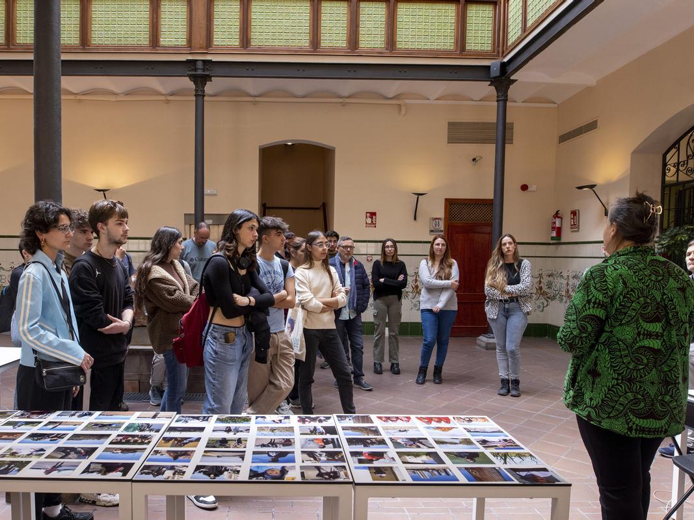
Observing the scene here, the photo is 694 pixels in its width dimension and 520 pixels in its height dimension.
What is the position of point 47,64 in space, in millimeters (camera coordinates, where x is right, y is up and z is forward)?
(-2181, 1428, 4001)

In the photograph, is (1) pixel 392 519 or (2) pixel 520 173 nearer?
(1) pixel 392 519

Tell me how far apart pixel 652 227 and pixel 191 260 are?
249 inches

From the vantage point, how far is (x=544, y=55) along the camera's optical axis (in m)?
7.96

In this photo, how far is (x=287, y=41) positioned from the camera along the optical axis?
8.92 m

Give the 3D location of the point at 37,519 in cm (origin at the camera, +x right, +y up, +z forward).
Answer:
(-157, -132, 279)

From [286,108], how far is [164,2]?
267 centimetres

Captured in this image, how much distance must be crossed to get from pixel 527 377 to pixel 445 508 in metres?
3.96

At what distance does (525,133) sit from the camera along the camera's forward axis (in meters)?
10.4

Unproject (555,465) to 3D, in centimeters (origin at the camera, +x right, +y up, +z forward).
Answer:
(159, -157, 406)

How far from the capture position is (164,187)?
10.4 meters

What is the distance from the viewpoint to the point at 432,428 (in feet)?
8.41

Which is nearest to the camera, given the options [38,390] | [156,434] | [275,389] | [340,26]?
[156,434]

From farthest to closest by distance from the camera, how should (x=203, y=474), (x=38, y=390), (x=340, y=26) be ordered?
(x=340, y=26)
(x=38, y=390)
(x=203, y=474)

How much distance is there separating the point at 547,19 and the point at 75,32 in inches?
289

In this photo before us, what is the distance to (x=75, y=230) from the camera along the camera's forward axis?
353 centimetres

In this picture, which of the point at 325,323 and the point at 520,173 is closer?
the point at 325,323

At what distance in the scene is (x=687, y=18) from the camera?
6.57 metres

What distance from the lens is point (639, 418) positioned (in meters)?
2.07

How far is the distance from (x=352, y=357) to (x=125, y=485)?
450 centimetres

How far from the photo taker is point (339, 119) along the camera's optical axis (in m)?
10.4

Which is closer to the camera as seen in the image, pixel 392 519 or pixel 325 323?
pixel 392 519

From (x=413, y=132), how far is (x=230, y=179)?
363 cm
